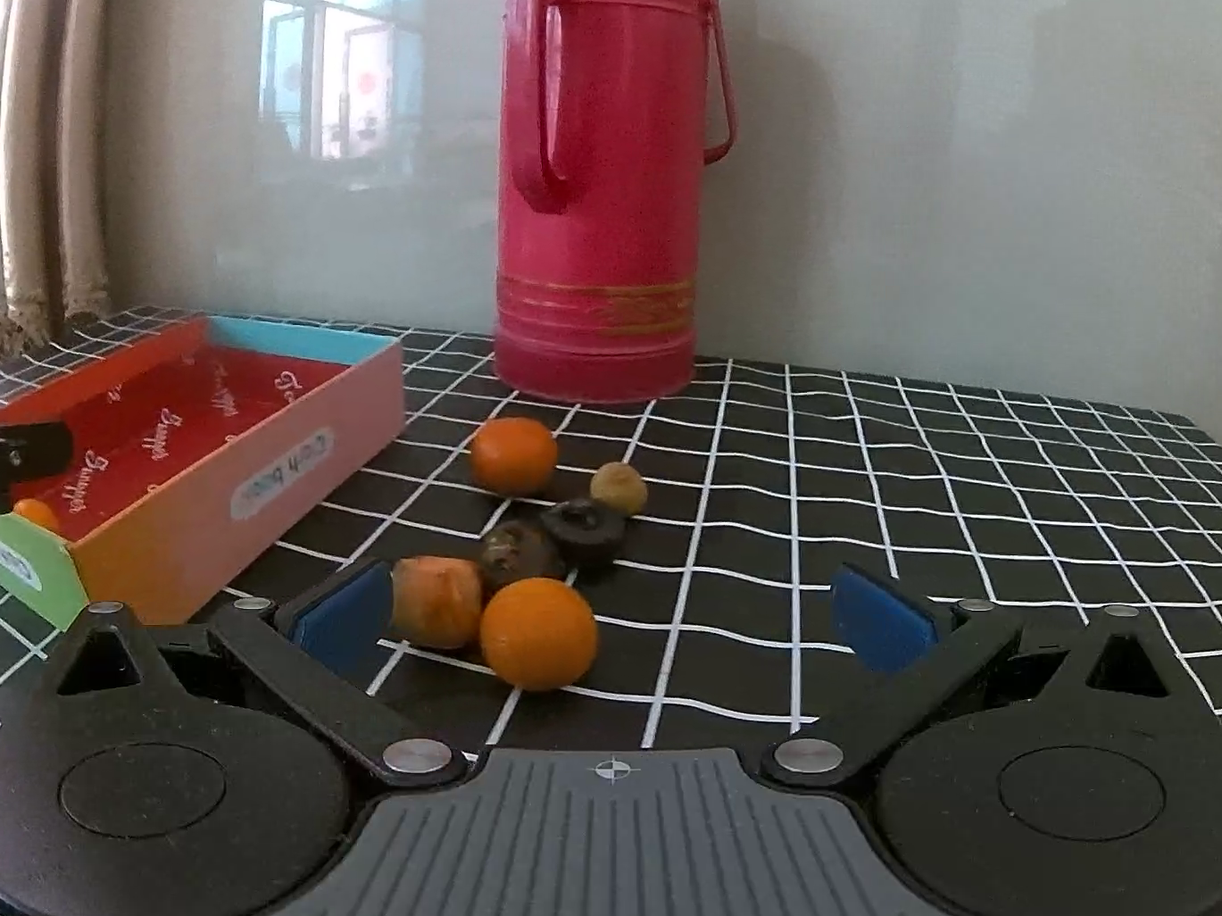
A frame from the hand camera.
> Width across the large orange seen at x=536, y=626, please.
Best guess: 3.7 centimeters.
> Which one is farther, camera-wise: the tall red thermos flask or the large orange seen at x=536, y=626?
The tall red thermos flask, it's more distant.
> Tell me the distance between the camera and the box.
I'd say 25.7 centimeters.
